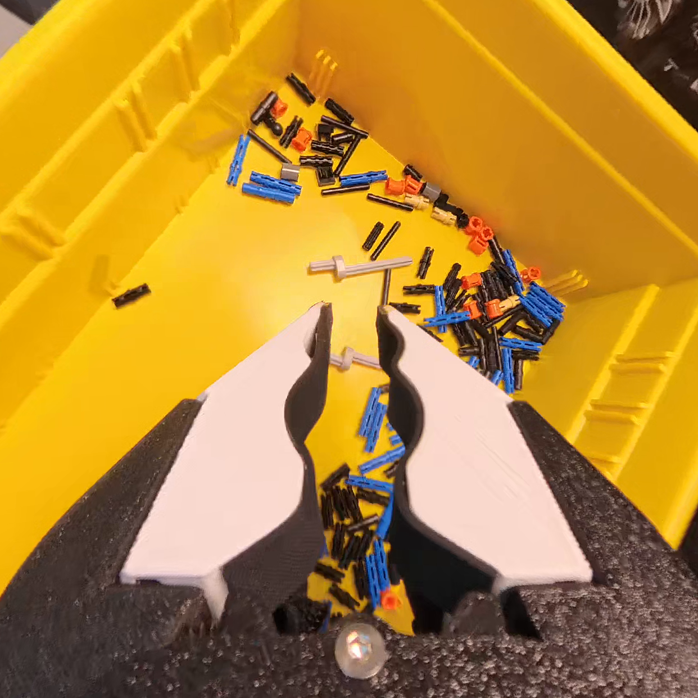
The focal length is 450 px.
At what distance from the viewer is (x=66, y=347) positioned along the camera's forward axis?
18.9 cm

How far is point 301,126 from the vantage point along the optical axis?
0.219m

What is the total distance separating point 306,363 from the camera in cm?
10.7

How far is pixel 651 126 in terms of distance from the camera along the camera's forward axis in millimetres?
145

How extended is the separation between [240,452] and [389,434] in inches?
5.54

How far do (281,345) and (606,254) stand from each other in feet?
0.539

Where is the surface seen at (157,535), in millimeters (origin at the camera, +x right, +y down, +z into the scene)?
(-29, 28, 69)

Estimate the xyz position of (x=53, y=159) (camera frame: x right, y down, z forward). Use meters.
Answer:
(-0.080, -0.051, 0.126)

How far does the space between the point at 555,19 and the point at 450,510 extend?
14.8cm

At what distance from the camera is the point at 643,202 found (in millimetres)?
170

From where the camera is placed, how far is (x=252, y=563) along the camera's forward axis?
0.213ft

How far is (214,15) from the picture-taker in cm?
14.6

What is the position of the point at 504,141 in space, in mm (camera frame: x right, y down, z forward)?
(63, -83, 183)

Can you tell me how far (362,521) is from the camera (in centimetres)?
20.8

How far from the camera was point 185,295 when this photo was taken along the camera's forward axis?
0.203 m
